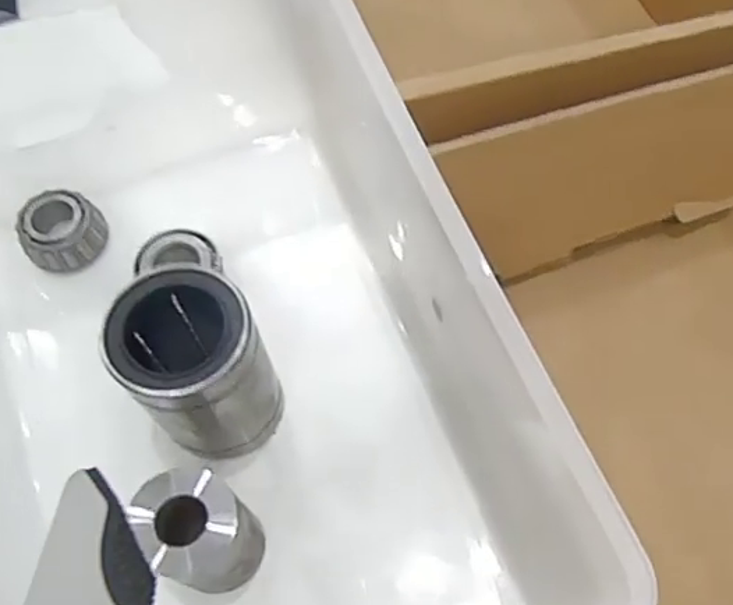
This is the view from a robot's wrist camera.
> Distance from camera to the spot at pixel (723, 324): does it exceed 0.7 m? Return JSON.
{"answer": false}
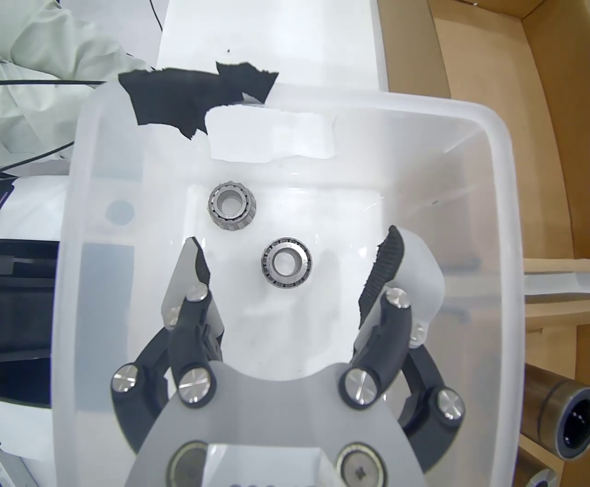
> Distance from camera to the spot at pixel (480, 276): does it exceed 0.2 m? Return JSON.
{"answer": false}
